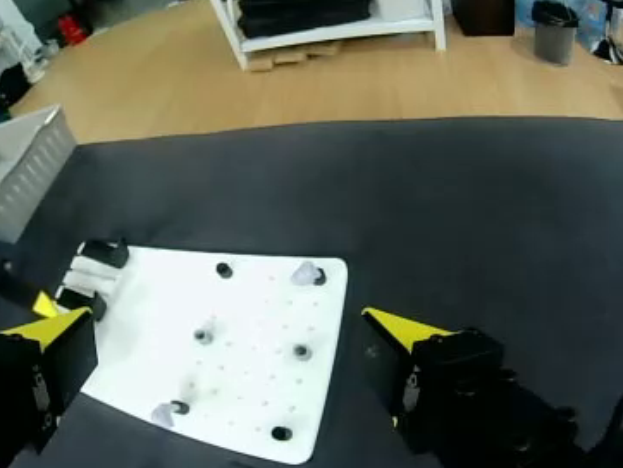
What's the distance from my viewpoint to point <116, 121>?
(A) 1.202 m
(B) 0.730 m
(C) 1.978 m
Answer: (C) 1.978 m
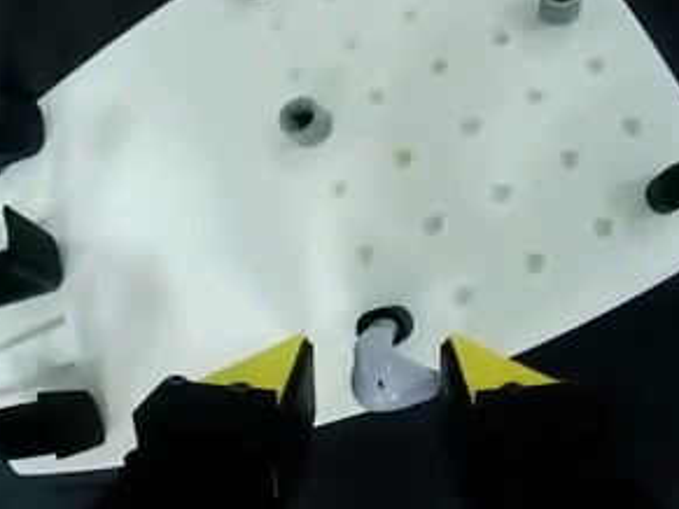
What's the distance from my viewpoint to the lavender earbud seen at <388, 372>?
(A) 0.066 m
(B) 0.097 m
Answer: (B) 0.097 m
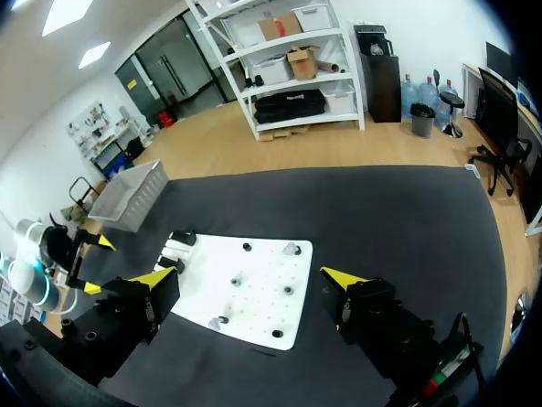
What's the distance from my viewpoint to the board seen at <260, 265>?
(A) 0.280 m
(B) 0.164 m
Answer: (A) 0.280 m
